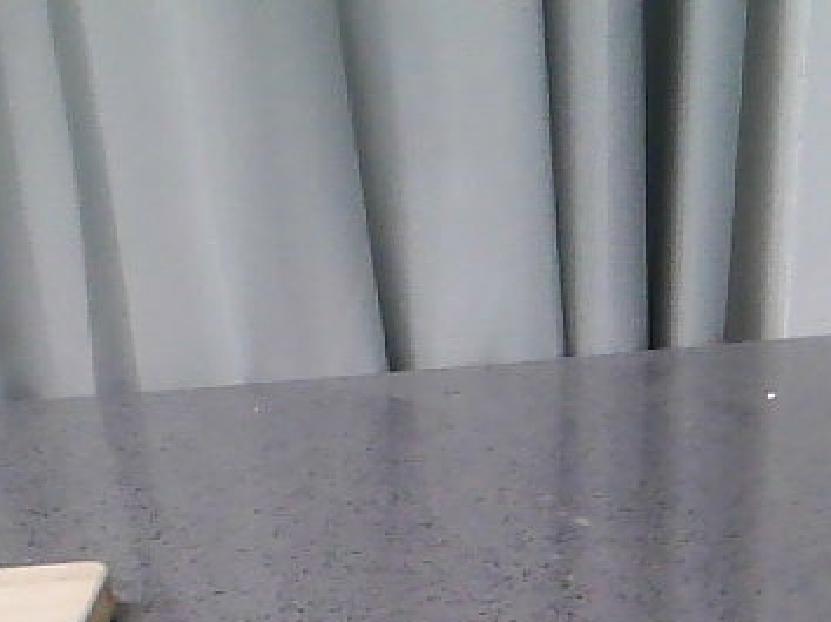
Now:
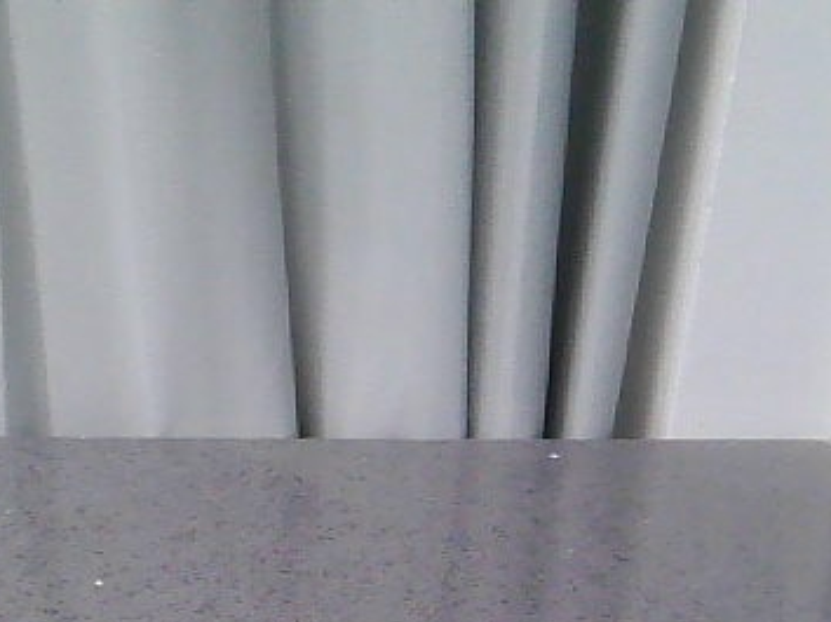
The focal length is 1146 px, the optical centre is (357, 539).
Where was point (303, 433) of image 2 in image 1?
[394, 367]
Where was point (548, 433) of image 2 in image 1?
[653, 346]
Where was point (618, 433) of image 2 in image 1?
[729, 338]
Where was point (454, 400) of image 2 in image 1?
[549, 314]
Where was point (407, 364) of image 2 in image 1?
[496, 281]
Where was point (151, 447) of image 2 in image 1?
[239, 390]
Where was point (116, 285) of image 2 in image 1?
[193, 229]
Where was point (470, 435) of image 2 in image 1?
[569, 354]
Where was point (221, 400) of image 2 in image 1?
[307, 337]
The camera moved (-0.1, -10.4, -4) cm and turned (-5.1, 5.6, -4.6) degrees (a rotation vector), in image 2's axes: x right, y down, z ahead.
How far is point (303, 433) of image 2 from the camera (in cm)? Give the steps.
In image 1: (394, 367)
Lens distortion: small
With the camera's turn undone = (394, 367) rotated by (5.1, -5.6, 4.6) degrees = (300, 260)
Shift in y = 260 - 433 = -173 px
Pixels from centre = 260 - 539 = -279 px
Depth = (focal length × move down - pixels from centre × move ahead) / shift = (1146 × (-10.4) - (-279) × (-4)) / (-173) = (-11918.4 - 1116) / (-173) = -13034.4 / (-173) = 75.3 cm
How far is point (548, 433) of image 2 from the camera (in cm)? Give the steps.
In image 1: (653, 346)
Lens distortion: small
With the camera's turn undone = (653, 346) rotated by (5.1, -5.6, 4.6) degrees = (559, 265)
Shift in y = 265 - 433 = -168 px
Pixels from centre = 265 - 539 = -274 px
Depth = (focal length × move down - pixels from centre × move ahead) / shift = (1146 × (-10.4) - (-274) × (-4)) / (-168) = (-11918.4 - 1096) / (-168) = -13014.4 / (-168) = 77.5 cm
